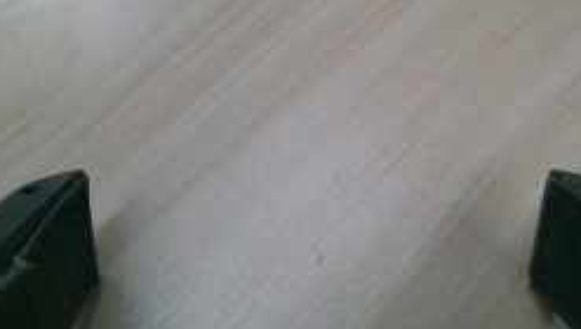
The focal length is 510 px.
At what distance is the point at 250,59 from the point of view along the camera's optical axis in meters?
0.130

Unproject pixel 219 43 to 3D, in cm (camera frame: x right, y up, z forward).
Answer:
(-1.9, 3.2, 13.2)

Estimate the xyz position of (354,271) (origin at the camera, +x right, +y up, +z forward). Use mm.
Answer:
(13, -23, 109)

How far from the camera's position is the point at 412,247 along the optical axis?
4.40 inches

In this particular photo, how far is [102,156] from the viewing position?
0.384 feet

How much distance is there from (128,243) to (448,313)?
68mm

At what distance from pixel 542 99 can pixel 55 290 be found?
0.380ft

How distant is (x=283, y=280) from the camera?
10.7 centimetres

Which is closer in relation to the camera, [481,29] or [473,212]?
[473,212]

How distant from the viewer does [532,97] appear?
12.8cm

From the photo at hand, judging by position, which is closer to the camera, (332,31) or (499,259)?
(499,259)

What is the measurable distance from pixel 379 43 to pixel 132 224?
77 mm

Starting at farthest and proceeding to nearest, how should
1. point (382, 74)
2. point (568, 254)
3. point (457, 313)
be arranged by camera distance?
point (382, 74) > point (457, 313) > point (568, 254)

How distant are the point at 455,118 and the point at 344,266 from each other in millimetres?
46

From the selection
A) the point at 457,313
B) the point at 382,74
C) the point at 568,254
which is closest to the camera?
the point at 568,254

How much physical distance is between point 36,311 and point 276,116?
7.1cm

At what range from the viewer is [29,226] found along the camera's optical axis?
0.070 meters

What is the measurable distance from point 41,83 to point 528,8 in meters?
0.129

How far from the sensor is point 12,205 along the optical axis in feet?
0.241

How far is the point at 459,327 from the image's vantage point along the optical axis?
10.5 centimetres

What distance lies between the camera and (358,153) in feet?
0.396

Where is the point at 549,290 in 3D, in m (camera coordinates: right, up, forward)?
(0.046, -0.023, 0.094)

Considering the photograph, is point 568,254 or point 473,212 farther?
point 473,212
